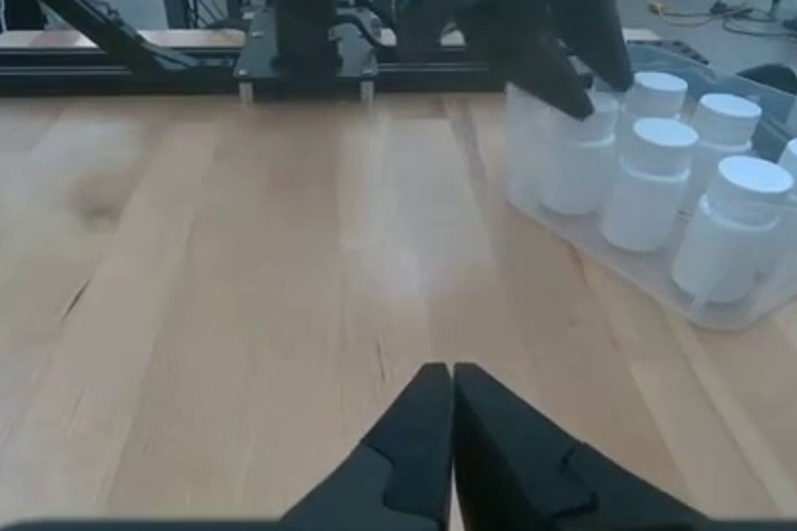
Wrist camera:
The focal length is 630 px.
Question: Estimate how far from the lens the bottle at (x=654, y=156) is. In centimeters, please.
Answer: Roughly 34.6 cm.

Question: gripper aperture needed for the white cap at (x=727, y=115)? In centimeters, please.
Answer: Roughly 3.5 cm.

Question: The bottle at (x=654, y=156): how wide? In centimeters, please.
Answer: Roughly 3.8 cm.

